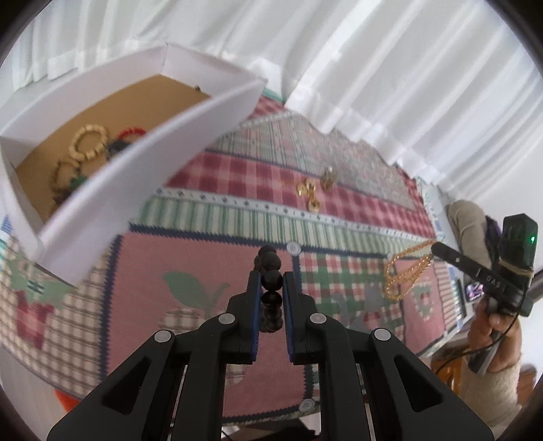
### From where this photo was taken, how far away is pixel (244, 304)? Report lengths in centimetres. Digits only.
8.8

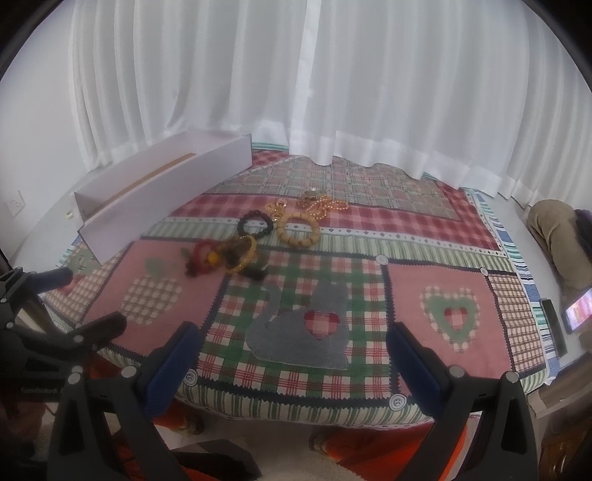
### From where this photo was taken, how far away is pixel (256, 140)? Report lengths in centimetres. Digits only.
73.9

